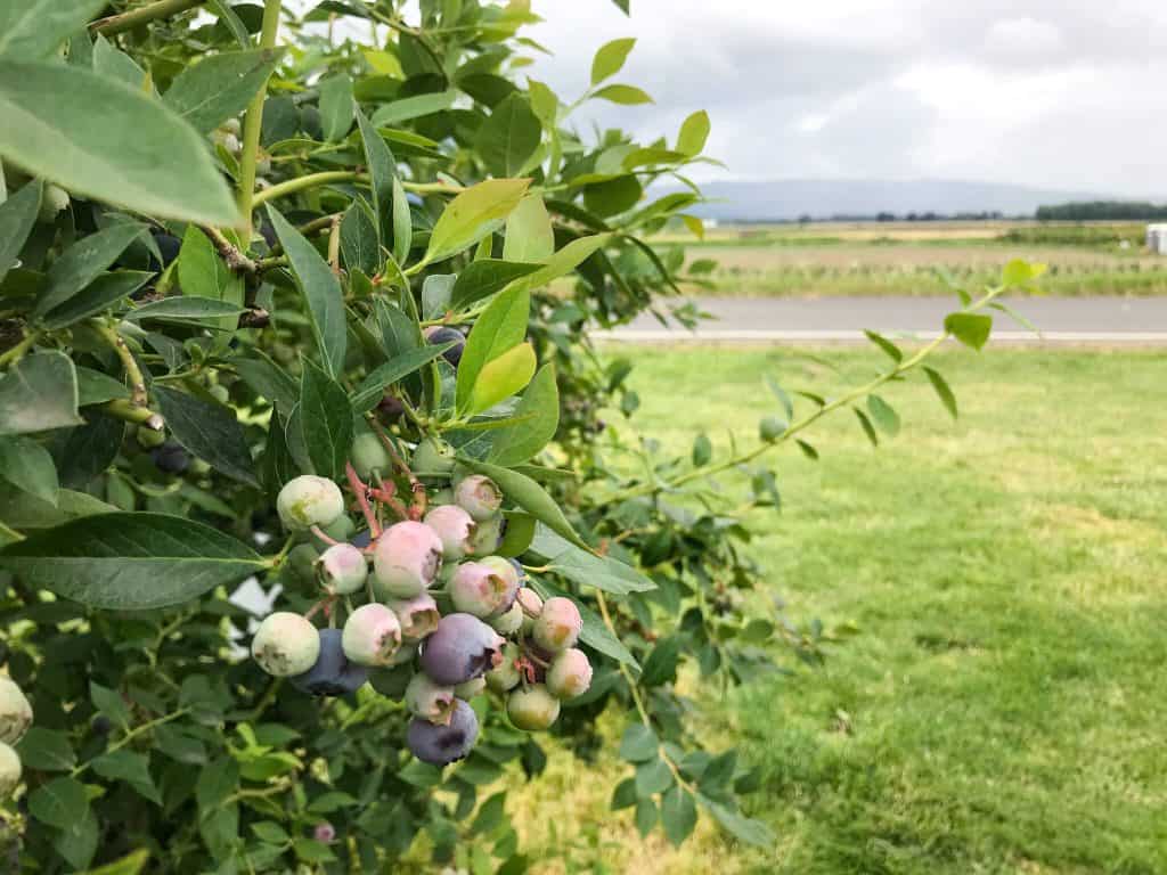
[request] Does the width of the cluster of blueberries located at x=426, y=613 exceed 200 mm? Write 1 for yes and 0 for no.
[reply] 0
[request] how wide the purple blueberry located at x=460, y=649 is in mm? Roughly is fine. Just the number.
[reply] 15
[request] Width of the unripe green blueberry located at x=406, y=559 please. [mm] Roughly is fine. Just the number.
[reply] 14
[request] Give me the range from the camera to the green leaf located at x=317, y=293. [mm] Roughly is fine. Just the number.
[reply] 306
[request] From the camera, how far is the cluster of blueberries located at x=426, y=613 in mm? Roughly is fine. Just the number.
[reply] 293
